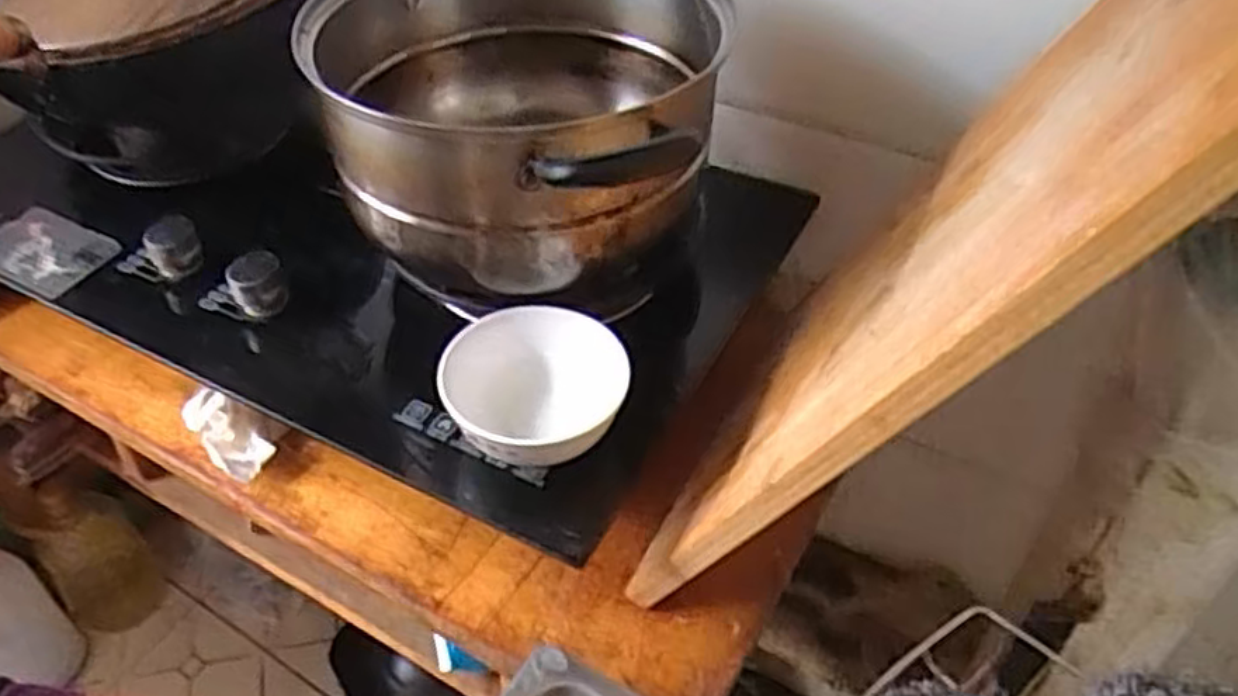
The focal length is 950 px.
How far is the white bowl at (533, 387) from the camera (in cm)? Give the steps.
Edges: (436, 387), (630, 387)
Actual size ≈ 12.1 cm
Size in the image = 630 − 436 = 194 px
Distance from the camera = focal length × actual size ÷ size in the image = 950 × 12.1 ÷ 194 = 59.3 cm
